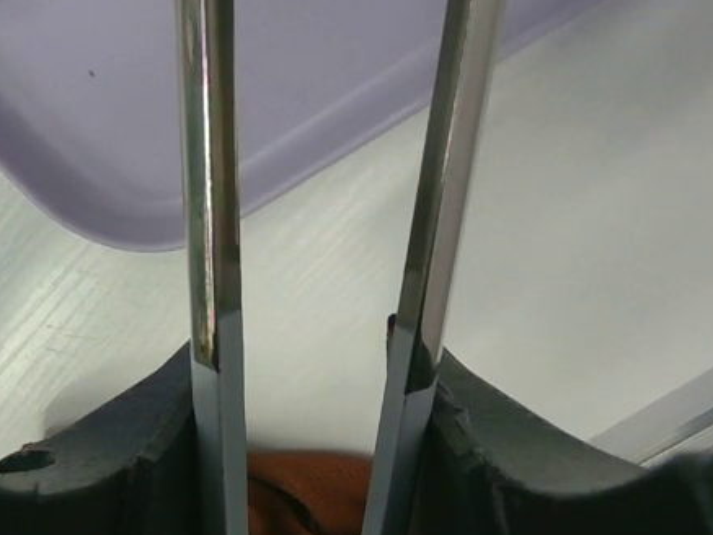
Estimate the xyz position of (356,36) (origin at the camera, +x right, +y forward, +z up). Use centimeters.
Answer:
(0.0, 16.7, 5.5)

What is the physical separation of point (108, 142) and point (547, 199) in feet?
0.393

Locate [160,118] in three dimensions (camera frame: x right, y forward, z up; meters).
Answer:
(-0.051, 0.180, 0.039)

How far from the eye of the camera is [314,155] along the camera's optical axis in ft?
0.586

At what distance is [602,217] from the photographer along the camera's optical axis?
19.8 cm

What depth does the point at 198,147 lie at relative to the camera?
78 mm

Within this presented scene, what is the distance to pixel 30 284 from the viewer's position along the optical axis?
0.217 metres

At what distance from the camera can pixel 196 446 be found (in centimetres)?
9.2

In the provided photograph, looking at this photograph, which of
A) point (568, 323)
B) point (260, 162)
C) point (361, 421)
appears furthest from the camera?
point (361, 421)

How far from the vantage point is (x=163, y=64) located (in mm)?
172

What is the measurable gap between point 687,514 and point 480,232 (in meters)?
0.167

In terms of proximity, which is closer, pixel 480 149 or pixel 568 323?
pixel 480 149

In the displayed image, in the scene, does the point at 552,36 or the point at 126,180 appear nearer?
the point at 552,36

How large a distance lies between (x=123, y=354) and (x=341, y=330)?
0.246 feet

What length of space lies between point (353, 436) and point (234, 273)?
18.1 cm

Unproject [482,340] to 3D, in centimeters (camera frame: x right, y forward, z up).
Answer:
(3.9, 22.6, -2.3)

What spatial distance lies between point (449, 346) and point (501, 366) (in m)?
0.019

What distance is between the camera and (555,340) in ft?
0.738

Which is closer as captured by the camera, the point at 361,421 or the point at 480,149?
the point at 480,149

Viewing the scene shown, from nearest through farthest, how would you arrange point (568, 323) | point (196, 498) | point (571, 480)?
1. point (571, 480)
2. point (196, 498)
3. point (568, 323)

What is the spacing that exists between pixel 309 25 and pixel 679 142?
0.099 meters

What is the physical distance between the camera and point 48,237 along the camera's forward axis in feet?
0.678

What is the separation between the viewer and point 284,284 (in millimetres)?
214
